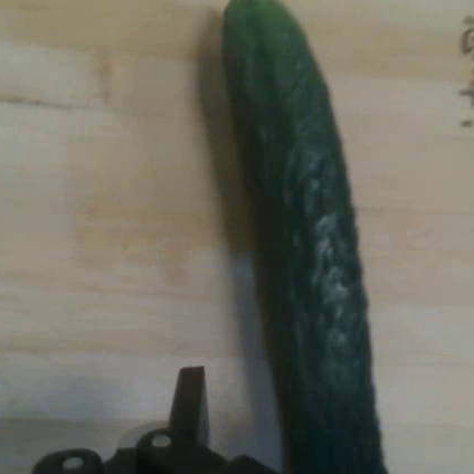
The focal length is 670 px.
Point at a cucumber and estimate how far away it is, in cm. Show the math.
Position in the image: (286, 131)
Endpoints: (260, 250), (357, 235)
Size in the image = sqrt((357 - 260)^2 + (250 - 235)^2) = 98 px
True size: about 3.4 cm
Depth = focal length * true size / size in the image = 670 * 3.4 / 98 = 23.2 cm
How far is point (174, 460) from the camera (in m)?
0.122
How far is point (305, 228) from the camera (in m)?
0.223
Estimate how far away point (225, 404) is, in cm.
25.6
